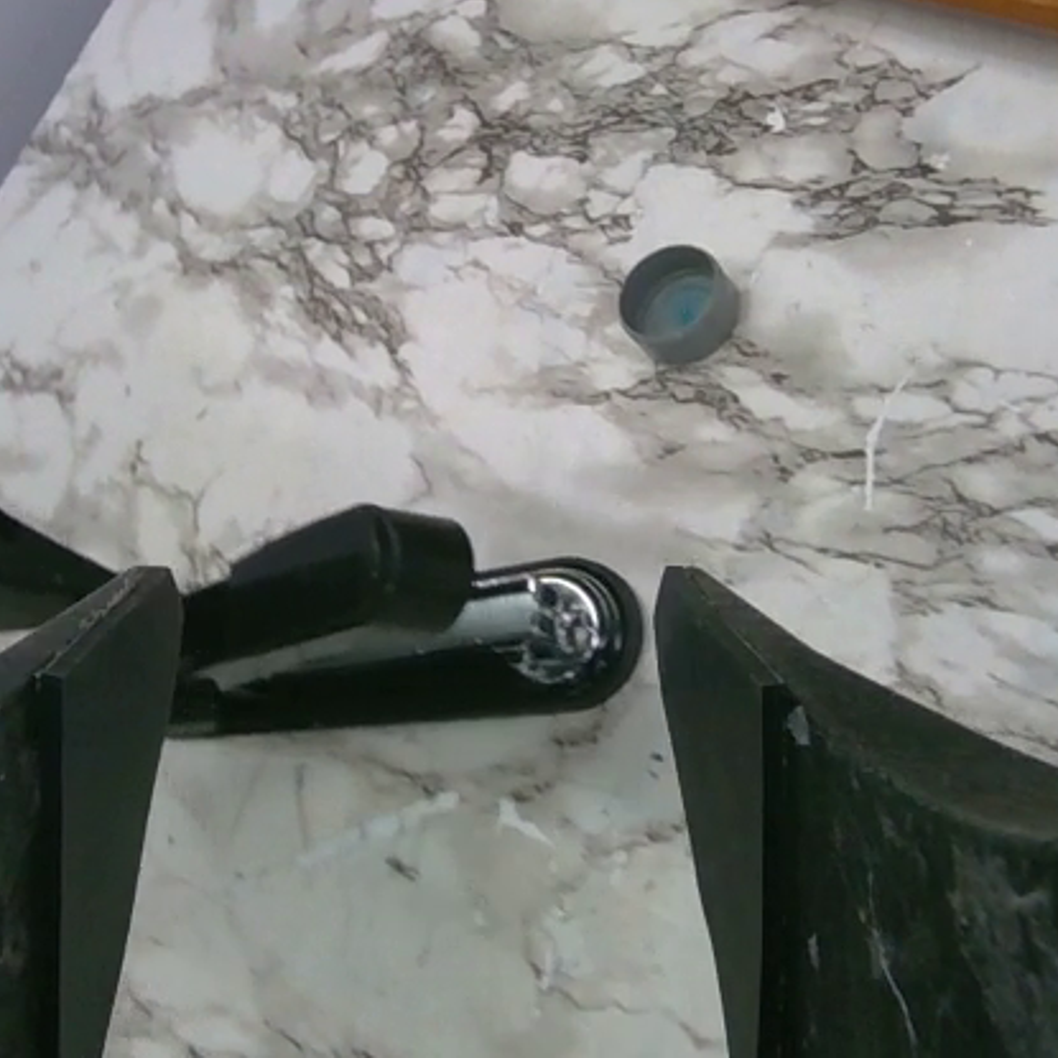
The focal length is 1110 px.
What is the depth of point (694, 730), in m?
0.12
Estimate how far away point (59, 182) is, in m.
0.59
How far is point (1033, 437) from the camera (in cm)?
26.3
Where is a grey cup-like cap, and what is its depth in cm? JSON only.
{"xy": [674, 294], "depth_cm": 33.0}
